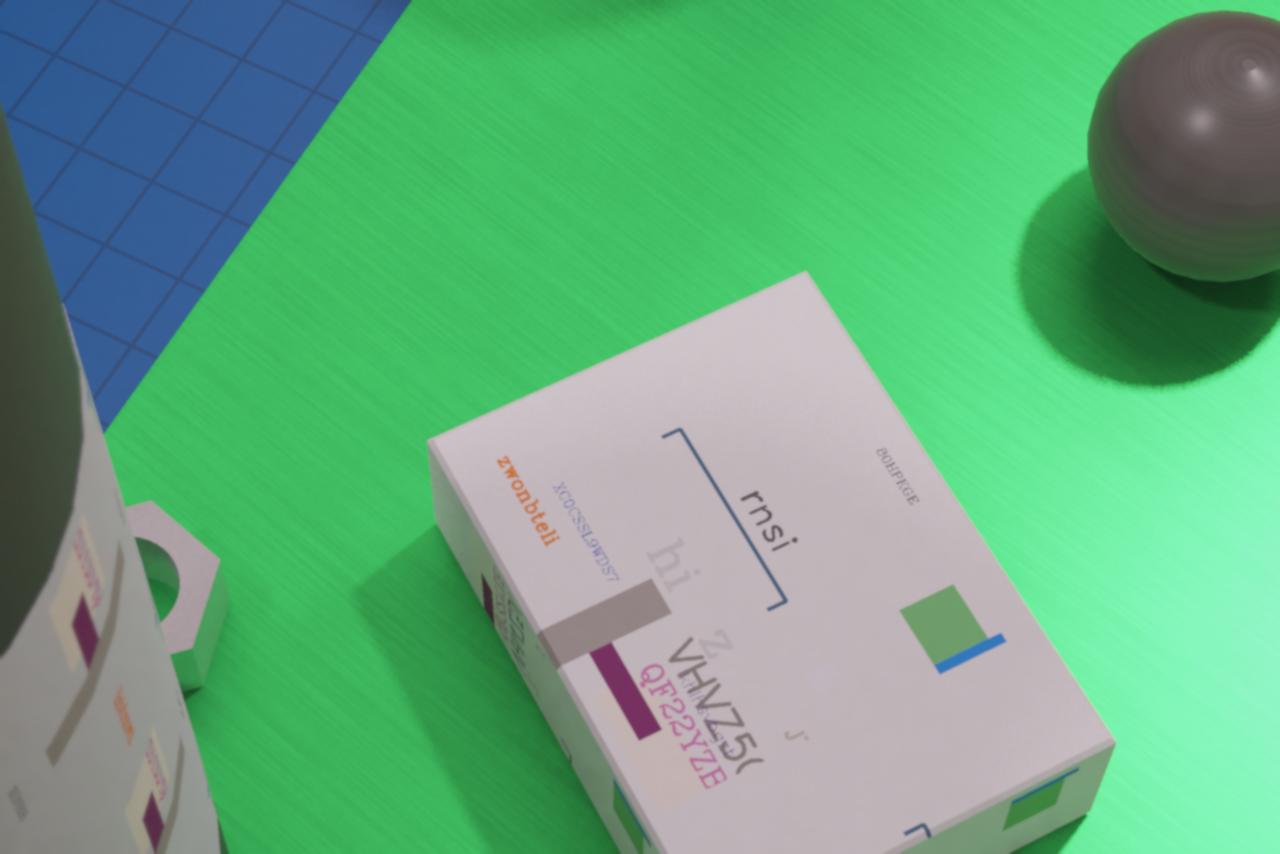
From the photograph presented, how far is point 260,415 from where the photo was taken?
0.46 meters

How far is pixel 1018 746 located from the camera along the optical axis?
0.40 m

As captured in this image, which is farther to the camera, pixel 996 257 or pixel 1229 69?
pixel 996 257

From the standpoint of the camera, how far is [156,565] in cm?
44.1

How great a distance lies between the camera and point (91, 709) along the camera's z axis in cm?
29.6

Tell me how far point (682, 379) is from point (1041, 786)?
3.17 inches

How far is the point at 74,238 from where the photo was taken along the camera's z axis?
0.48 metres

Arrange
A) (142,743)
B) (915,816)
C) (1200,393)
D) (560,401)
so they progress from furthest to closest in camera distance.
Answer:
(1200,393) → (560,401) → (915,816) → (142,743)

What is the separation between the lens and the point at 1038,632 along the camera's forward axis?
1.354 ft

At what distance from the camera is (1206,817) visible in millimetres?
428

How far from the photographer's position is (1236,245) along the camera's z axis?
17.64 inches

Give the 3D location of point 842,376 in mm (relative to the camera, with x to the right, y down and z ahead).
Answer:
(30, -8, 433)

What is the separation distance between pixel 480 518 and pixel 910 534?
62 mm

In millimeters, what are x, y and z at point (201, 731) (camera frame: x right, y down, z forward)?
(-65, 45, 433)

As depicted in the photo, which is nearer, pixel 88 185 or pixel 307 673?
pixel 307 673

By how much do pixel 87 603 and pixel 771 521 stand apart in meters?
0.15

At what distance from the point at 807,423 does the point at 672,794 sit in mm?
62
